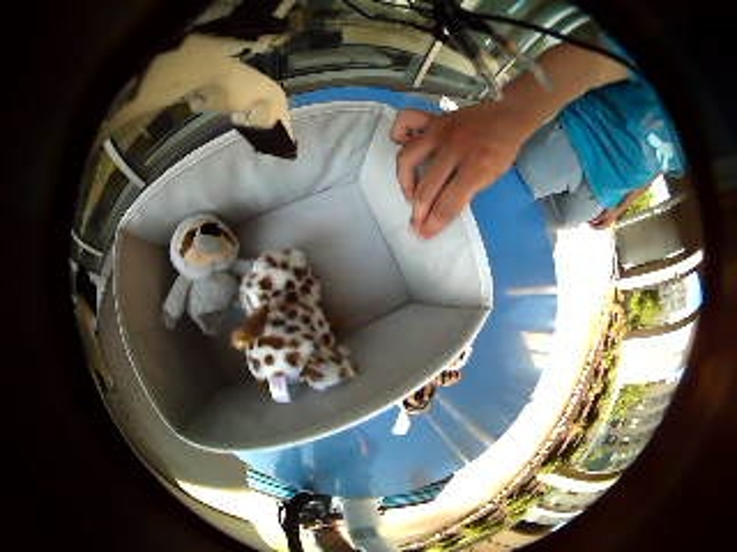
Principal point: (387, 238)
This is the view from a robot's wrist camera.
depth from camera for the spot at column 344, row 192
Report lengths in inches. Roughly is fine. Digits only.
10
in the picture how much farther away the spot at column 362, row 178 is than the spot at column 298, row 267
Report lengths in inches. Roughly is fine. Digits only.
3
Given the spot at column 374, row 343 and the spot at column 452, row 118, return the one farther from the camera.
spot at column 374, row 343
